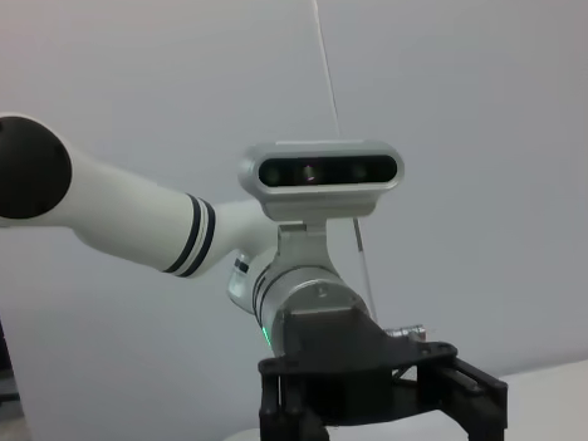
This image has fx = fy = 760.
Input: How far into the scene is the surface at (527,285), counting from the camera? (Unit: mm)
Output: Estimated at 862mm.
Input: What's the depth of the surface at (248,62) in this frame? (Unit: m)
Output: The camera is 0.835m from the surface at (248,62).
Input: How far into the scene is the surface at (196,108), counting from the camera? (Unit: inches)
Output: Roughly 32.9in.
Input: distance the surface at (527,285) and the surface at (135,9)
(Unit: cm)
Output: roughly 52.8cm
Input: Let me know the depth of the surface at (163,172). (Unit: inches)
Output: It's roughly 33.0in from the lens.
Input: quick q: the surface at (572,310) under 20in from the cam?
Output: no
